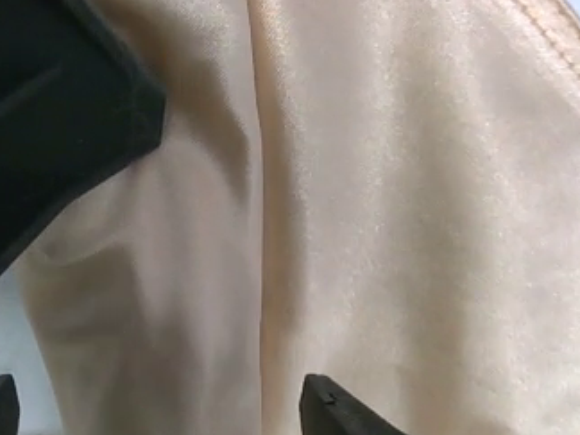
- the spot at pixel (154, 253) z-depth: 142 mm.
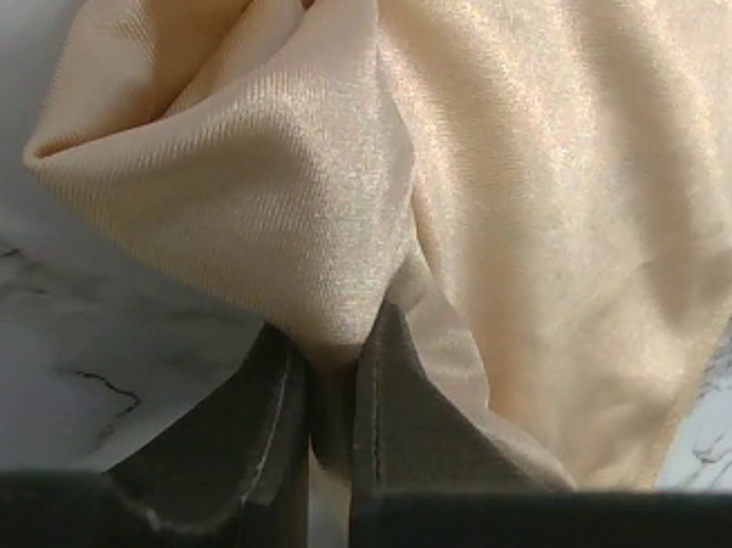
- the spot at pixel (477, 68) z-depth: 156 mm.
